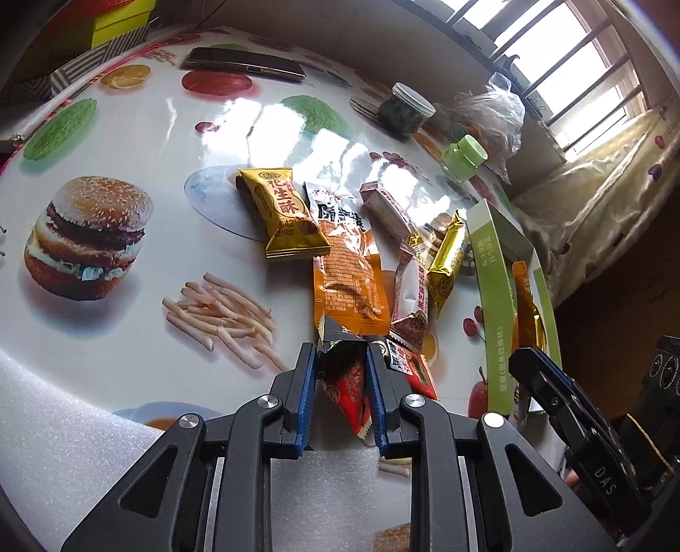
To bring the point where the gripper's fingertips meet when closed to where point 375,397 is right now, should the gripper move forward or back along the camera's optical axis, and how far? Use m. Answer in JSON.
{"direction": "back", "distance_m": 0.043}

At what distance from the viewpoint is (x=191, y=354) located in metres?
0.109

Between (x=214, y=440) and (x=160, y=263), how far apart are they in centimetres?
9.8

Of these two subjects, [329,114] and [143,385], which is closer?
[143,385]

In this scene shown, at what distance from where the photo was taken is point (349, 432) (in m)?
0.128

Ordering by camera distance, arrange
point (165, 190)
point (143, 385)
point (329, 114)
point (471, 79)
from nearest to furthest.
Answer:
1. point (143, 385)
2. point (165, 190)
3. point (329, 114)
4. point (471, 79)

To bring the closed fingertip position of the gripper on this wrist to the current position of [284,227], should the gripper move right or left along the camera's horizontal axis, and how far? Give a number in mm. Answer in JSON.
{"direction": "left", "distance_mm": 29}

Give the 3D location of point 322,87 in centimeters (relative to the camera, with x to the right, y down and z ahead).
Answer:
(-2.1, -27.9, 29.1)

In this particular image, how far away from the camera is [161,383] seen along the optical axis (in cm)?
9.6

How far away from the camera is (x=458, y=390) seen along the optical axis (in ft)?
0.587

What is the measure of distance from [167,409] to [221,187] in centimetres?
13.6

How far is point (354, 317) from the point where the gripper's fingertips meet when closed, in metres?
0.029

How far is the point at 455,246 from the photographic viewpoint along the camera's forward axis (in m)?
0.209

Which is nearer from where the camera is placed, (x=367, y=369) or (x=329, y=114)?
(x=367, y=369)

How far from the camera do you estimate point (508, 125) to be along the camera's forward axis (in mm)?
376

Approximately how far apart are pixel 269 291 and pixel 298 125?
0.178 metres

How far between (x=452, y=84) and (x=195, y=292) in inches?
26.29

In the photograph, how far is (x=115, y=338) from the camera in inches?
3.58

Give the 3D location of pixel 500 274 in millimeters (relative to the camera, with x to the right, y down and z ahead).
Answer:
(160, -11, 223)

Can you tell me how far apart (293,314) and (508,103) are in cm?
56.7

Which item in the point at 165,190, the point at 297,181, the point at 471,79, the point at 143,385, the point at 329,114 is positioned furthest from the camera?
the point at 471,79

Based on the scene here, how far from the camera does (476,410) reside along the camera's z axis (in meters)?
0.180

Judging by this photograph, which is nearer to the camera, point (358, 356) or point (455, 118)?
point (358, 356)

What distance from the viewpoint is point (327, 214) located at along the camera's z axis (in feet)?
0.577

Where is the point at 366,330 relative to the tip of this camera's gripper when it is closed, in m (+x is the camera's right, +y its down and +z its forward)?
(0.018, -0.008, 0.024)

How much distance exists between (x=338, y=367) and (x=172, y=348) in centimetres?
8.0

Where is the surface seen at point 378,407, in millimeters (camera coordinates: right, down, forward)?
(13, 41, 80)
